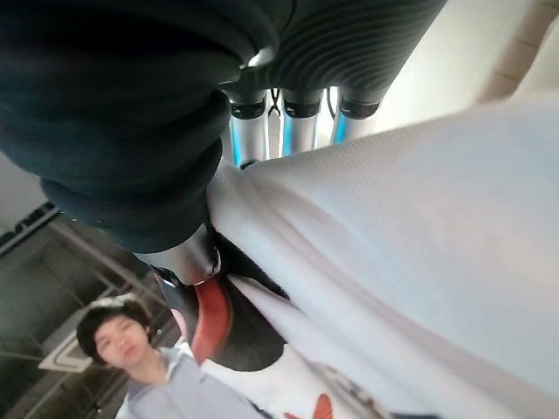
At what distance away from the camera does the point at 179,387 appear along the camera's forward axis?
0.835 meters

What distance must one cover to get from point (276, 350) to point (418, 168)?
0.269 ft

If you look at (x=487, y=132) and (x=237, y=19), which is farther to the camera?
(x=487, y=132)

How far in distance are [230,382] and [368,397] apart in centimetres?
5.2

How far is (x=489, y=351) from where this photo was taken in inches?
3.11

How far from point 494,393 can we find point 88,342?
3.274 feet

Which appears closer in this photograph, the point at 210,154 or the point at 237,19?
the point at 237,19

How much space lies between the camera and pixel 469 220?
0.079m

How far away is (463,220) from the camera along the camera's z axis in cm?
8.0

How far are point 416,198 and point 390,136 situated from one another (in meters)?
0.021

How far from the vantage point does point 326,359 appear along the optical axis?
3.98 inches

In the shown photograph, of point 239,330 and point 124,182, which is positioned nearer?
point 124,182

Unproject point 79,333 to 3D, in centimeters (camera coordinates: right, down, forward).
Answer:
(-56.1, 33.2, 83.3)

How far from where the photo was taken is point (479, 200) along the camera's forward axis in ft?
0.262

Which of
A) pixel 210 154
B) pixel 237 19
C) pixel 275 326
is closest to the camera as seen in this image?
pixel 237 19

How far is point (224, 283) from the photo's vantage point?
0.349 ft

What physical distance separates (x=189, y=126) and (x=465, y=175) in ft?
0.257

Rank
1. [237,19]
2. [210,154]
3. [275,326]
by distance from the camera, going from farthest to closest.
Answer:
1. [275,326]
2. [210,154]
3. [237,19]

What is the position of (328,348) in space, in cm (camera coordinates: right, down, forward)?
(2.2, 4.5, 9.8)

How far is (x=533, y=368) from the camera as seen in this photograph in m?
0.075

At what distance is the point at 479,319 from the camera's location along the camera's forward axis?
7.8 cm

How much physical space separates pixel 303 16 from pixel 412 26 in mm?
30

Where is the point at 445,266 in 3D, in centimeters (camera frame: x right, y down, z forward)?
(5.2, 1.3, 7.9)
